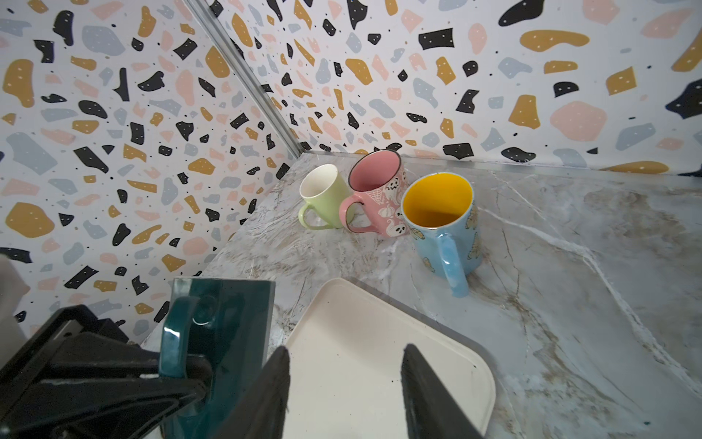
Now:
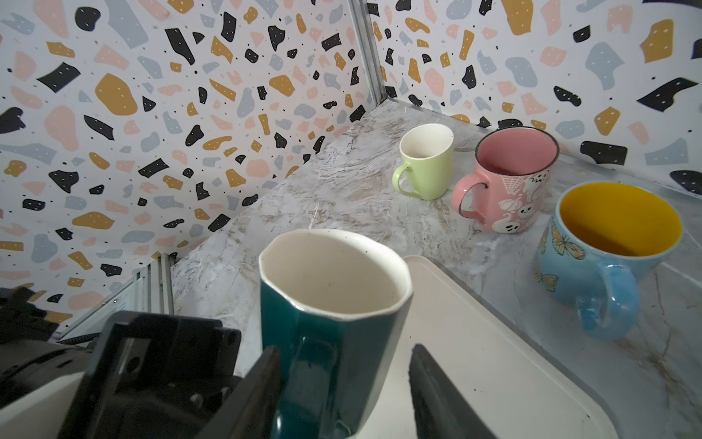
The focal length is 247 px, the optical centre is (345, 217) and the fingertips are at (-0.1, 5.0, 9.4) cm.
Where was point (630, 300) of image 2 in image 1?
[455, 258]
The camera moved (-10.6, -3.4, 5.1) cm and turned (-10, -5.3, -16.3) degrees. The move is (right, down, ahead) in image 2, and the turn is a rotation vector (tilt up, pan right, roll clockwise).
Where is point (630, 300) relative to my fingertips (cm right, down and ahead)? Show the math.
Match in image 1: (455, 258)
Lens distortion: small
With the camera's turn undone = (455, 258) rotated by (10, 5.3, 16.3) degrees = (470, 249)
Parallax in x = 470 - 630 = -160 px
Pixels from centre = 470 - 345 = 125 px
Depth = (focal length * move right - pixels from centre * move ahead) / parallax = (247 * (-10.6) - 125 * 5.1) / (-160) = (-2618.2 - 637.5) / (-160) = -3255.7 / (-160) = 20.3 cm
Right of the camera: about 23.5 cm
Down from the camera: about 6.4 cm
From the fingertips = (right, down, depth) - fingertips = (23.5, 6.4, 20.3) - (-0.1, 5.0, 9.4) = (23.6, 1.4, 10.9) cm
If I closed now, would that point be between the fingertips? no
